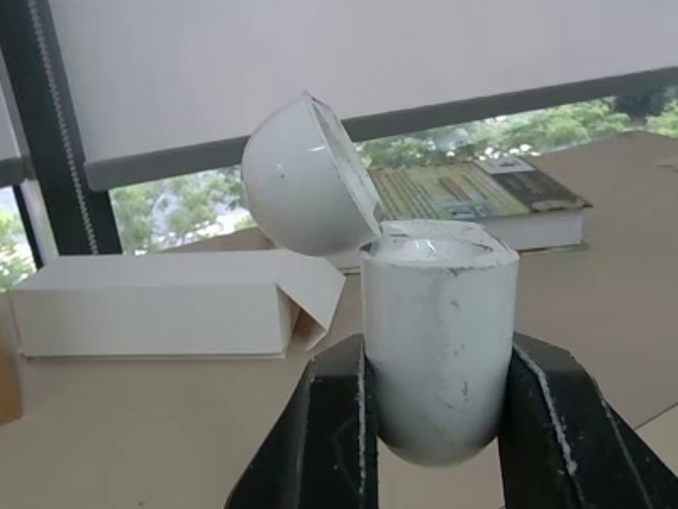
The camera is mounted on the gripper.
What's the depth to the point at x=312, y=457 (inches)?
2.6 inches

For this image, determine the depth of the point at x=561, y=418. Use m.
0.068 meters

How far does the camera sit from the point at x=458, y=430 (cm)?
8.0 centimeters

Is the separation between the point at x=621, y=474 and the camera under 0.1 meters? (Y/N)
Y

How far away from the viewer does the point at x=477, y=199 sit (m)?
0.471 meters

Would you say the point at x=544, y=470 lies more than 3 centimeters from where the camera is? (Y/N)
Y

